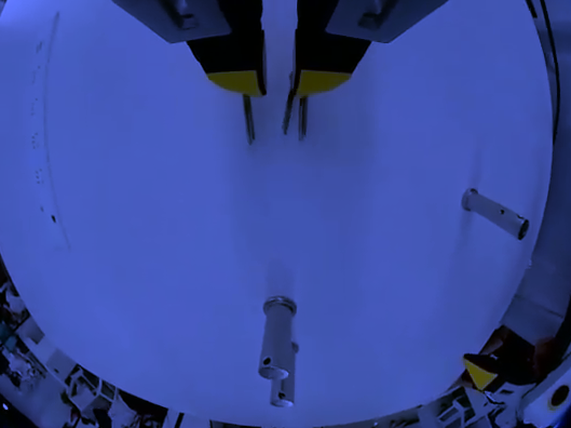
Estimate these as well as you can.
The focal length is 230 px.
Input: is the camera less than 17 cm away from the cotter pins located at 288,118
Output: yes
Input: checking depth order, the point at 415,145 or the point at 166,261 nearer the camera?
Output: point at 415,145
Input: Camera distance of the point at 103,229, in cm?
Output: 16.0
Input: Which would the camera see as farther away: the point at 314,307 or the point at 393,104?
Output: point at 314,307
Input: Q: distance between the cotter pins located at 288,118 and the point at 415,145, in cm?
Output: 8.3
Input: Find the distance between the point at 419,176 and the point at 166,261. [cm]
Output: 19.9
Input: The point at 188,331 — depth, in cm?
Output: 19.7
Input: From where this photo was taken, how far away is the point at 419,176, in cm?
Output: 13.4
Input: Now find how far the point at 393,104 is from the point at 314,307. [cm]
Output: 16.0
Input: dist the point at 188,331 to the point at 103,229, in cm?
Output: 12.9
